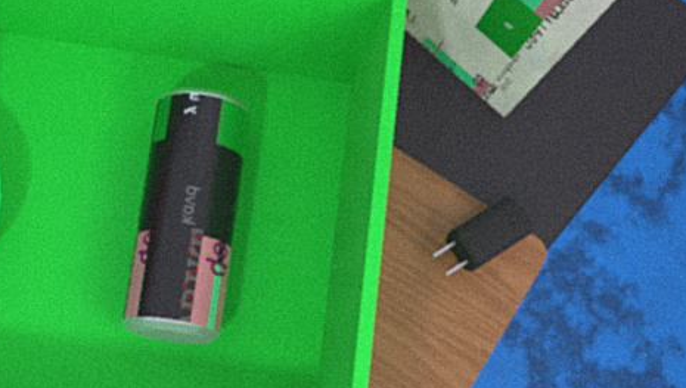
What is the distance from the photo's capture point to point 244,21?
0.528 metres

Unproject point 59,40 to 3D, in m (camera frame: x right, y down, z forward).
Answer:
(-0.169, -0.092, 0.572)

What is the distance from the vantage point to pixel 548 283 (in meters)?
1.315

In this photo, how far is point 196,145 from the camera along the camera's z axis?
20.24 inches

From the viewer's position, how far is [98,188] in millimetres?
552

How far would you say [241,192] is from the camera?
56.6 centimetres

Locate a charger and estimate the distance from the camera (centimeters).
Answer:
(487, 233), 56.0 centimeters

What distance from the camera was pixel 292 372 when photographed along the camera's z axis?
0.542 meters

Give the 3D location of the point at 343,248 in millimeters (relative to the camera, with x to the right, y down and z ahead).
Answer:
(0, 29, 524)

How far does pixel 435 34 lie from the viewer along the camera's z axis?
1.955 feet

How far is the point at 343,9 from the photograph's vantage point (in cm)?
50.7
